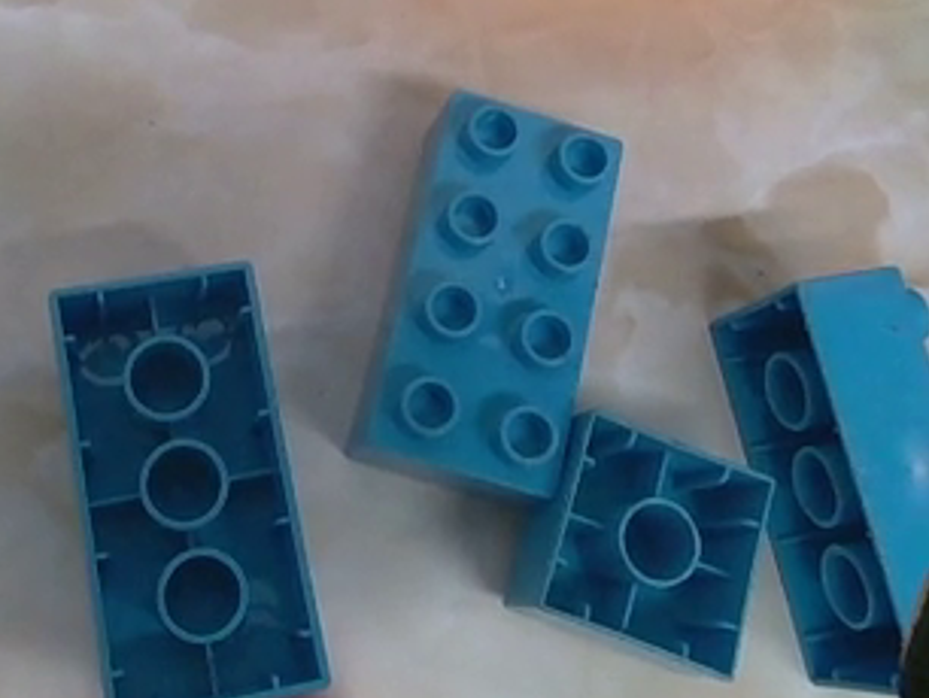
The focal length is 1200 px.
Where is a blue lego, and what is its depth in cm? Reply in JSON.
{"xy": [481, 356], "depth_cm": 19.2}
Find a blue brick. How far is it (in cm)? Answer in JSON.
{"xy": [201, 593], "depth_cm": 17.6}
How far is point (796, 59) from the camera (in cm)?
24.2
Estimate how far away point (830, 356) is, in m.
0.187
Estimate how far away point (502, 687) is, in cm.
19.4
